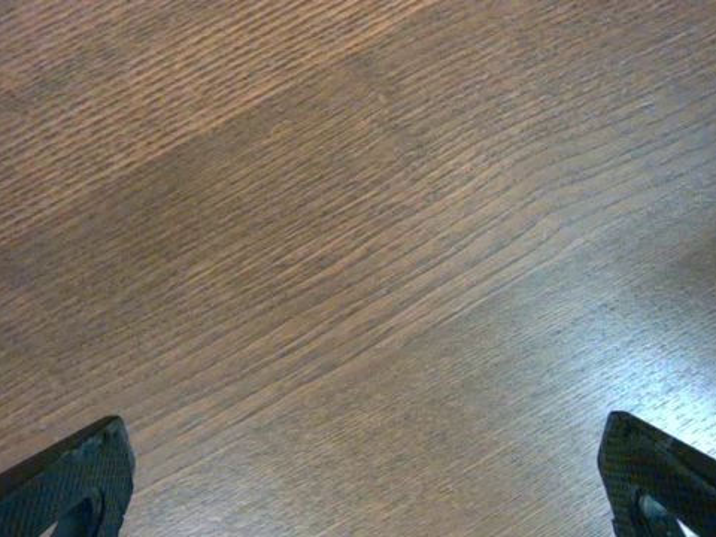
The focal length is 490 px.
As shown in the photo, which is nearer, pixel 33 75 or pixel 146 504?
pixel 33 75

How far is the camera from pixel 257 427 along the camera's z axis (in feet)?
0.623

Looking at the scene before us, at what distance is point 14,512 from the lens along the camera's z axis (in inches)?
2.59

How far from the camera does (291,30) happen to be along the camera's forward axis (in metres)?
0.171

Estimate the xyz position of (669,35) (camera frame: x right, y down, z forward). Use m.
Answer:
(0.122, -0.092, 0.185)

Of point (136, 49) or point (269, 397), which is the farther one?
point (269, 397)

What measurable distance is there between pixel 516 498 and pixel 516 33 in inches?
7.47

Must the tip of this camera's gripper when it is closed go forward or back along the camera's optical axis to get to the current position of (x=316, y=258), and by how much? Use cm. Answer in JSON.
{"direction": "forward", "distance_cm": 8.8}

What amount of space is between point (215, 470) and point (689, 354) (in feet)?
0.673

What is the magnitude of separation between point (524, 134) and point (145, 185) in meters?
0.142

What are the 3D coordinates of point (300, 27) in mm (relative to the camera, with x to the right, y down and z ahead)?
(-20, -85, 171)

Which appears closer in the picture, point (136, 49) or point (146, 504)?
point (136, 49)

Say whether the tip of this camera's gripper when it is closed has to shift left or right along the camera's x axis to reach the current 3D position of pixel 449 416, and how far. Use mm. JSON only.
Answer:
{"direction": "right", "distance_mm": 36}

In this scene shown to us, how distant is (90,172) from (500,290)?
0.158 meters

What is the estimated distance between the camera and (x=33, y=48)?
0.163 m

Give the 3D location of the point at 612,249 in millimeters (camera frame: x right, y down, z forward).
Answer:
(104, -8, 195)

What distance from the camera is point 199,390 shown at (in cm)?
18.5

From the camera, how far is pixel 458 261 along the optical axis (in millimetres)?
189

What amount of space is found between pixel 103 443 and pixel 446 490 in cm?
15.5

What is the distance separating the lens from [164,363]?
183 millimetres

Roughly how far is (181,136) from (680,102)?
19.4 centimetres

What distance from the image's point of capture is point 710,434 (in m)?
0.212

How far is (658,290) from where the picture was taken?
20.0cm

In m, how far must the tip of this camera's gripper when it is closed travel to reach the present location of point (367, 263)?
0.097

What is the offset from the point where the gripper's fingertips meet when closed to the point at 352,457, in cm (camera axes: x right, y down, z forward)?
(-0.3, 4.2, 10.0)
